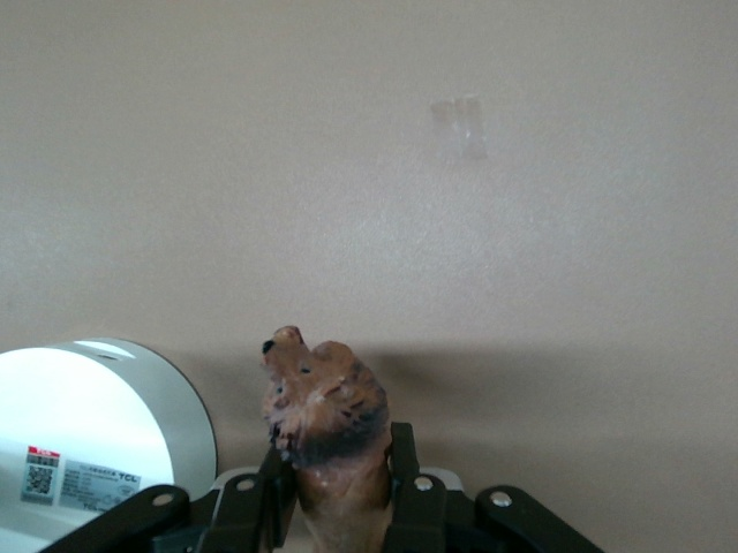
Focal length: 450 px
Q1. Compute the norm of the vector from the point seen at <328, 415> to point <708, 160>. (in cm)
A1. 19.6 cm

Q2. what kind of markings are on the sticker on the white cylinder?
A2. a square qr-style code and small print

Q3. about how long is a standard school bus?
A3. around 11 to 12 metres

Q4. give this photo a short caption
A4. gripper around a lumpy brown object

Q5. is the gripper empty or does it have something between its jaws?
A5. it has a brown object between its jaws.

